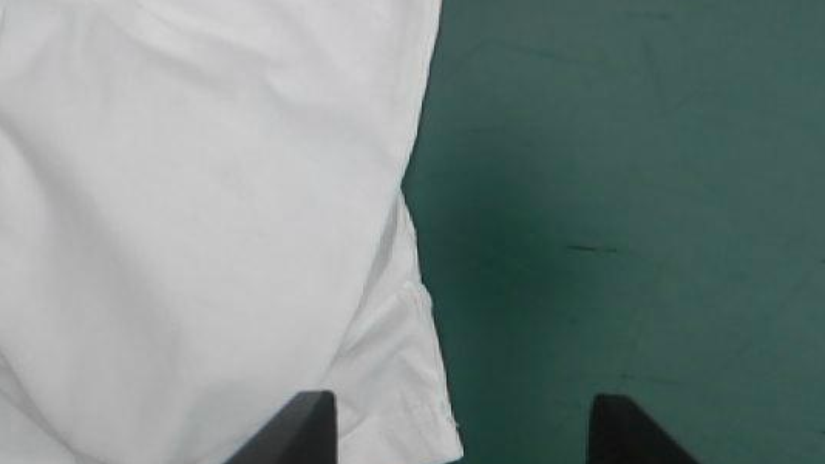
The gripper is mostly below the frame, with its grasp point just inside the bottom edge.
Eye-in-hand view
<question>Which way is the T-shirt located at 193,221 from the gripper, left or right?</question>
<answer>Left.</answer>
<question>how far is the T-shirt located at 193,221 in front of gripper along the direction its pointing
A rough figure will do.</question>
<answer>Something like 0.13 meters.</answer>
